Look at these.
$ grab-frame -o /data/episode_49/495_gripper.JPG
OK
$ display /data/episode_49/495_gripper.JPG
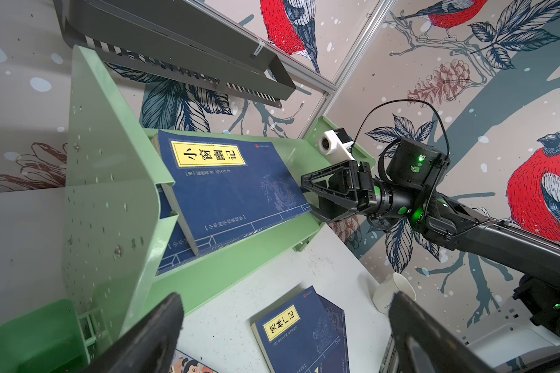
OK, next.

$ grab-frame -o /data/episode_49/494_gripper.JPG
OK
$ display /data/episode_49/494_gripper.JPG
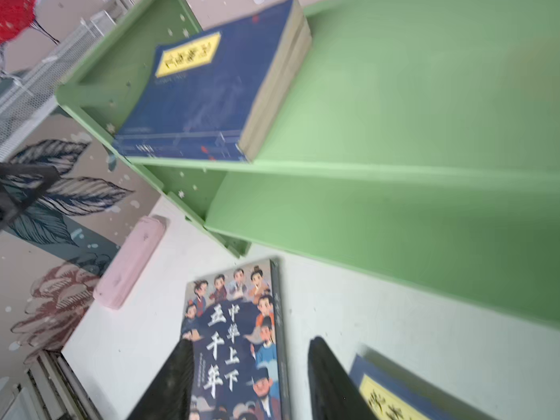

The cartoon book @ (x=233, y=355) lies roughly 327 millimeters from the fingertips.
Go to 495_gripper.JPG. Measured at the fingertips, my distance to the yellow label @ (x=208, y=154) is 218 millimeters.
